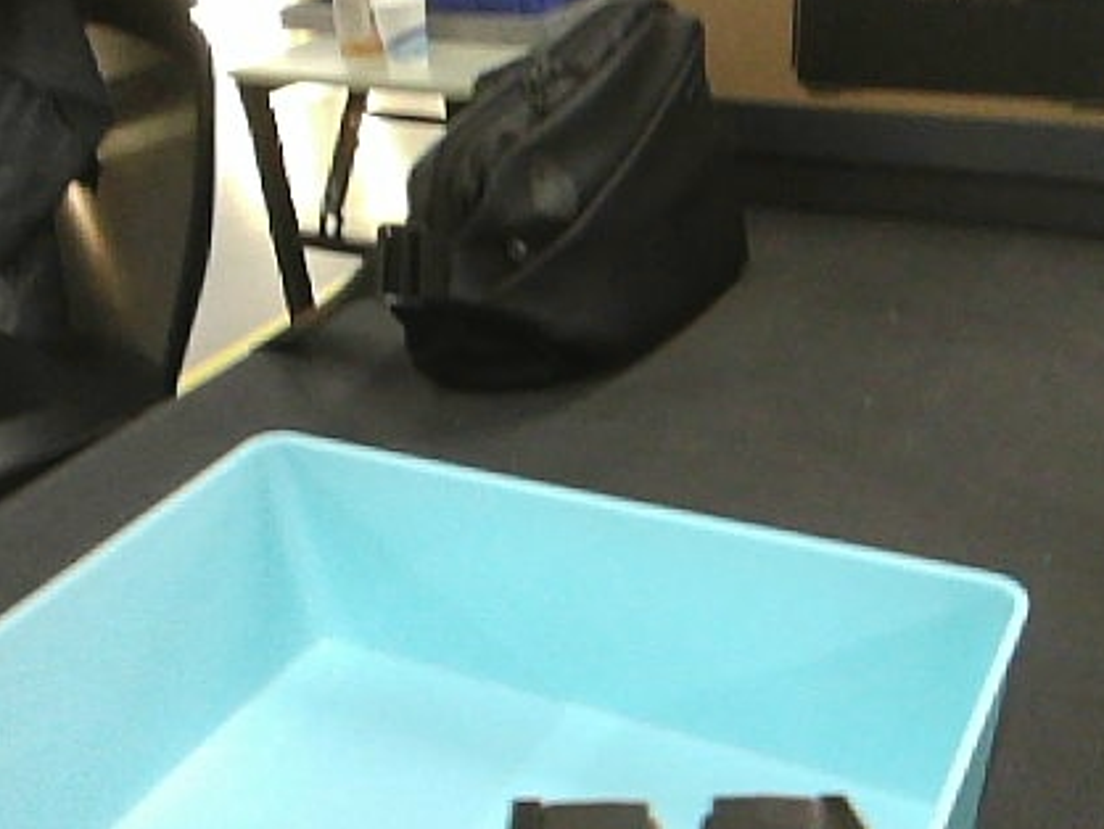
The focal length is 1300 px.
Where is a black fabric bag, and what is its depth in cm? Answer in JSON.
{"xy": [574, 228], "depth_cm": 73.1}
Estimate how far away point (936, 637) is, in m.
0.436
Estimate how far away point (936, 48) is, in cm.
93.6
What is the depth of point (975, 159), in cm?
93.9
